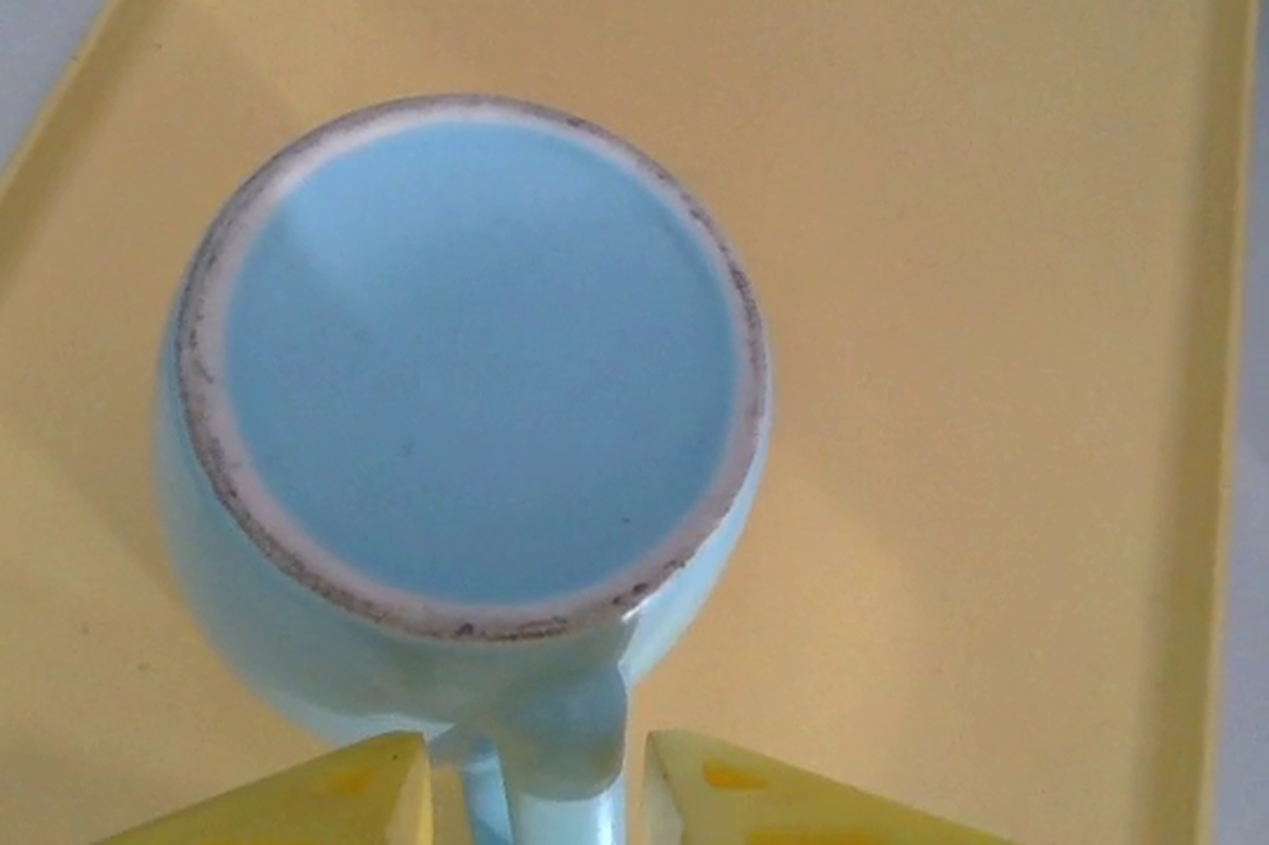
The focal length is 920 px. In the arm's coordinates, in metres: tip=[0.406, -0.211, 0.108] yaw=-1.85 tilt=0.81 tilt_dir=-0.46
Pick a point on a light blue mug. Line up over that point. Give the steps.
Light blue mug: at (464, 396)
Spot straight below the gripper: (536, 779)
Error right in the image ≈ -0.010 m
Error up in the image ≈ 0.034 m
Image right, in the arm's axes = (cos(yaw), sin(yaw)) = (cos(-1.85), sin(-1.85)) = (-0.276, -0.961)
Image up, in the arm's axes = (-sin(yaw), cos(yaw)) = (0.961, -0.276)
Move = error right × image right + error up × image up = -0.010 × (-0.276, -0.961) + 0.034 × (0.961, -0.276) = (0.035, 0.000) m
Target = tip + move = (0.406, -0.211) + (0.035, 0.000) = (0.441, -0.211) m
Distance to move = √(0.035² + 0.000²) = 0.035 m
Already lined up (within 0.02 m)? 0.035 ≥ 0.02, so no
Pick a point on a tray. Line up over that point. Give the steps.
Tray: at (949, 97)
Spot straight below the gripper: (536, 779)
Error right in the image ≈ 0.128 m
Error up in the image ≈ 0.167 m
Image right, in the arm's axes = (cos(yaw), sin(yaw)) = (cos(-1.85), sin(-1.85)) = (-0.276, -0.961)
Image up, in the arm's axes = (-sin(yaw), cos(yaw)) = (0.961, -0.276)
Move = error right × image right + error up × image up = 0.128 × (-0.276, -0.961) + 0.167 × (0.961, -0.276) = (0.125, -0.169) m
Target = tip + move = (0.406, -0.211) + (0.125, -0.169) = (0.531, -0.380) m
Distance to move = √(0.125² + (-0.169)²) = 0.210 m
Already lined up (within 0.02 m)? 0.210 ≥ 0.02, so no
